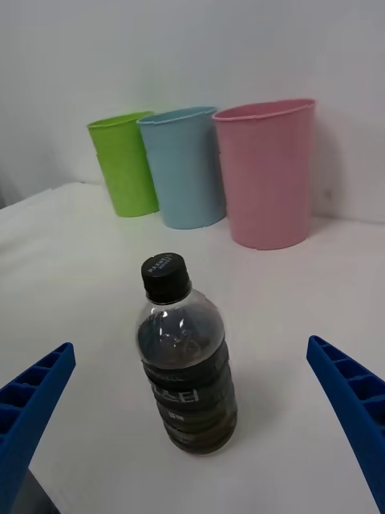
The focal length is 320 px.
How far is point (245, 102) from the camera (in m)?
0.618
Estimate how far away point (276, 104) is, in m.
0.563
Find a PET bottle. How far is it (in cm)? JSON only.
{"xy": [187, 362], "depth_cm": 21.5}
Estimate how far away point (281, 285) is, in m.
0.465
